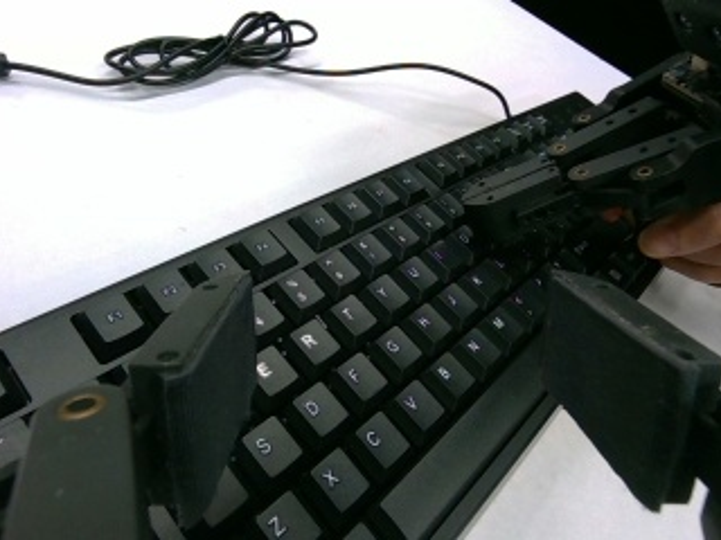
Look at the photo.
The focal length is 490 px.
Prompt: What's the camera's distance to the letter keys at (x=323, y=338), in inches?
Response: 6.6 in

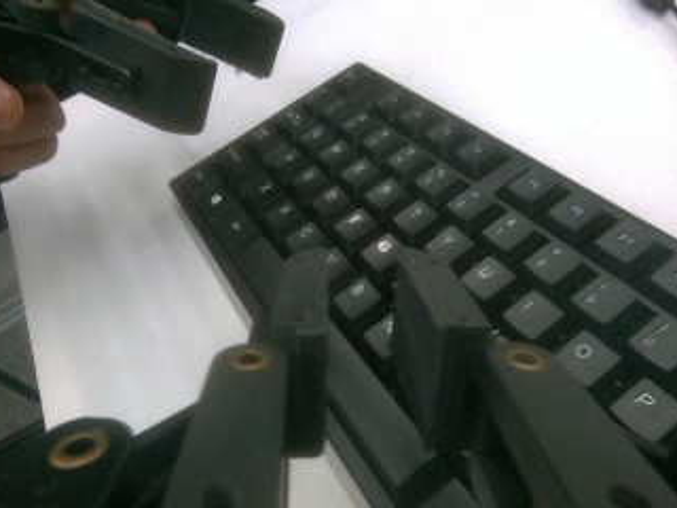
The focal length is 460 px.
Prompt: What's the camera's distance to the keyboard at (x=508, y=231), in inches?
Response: 6.5 in

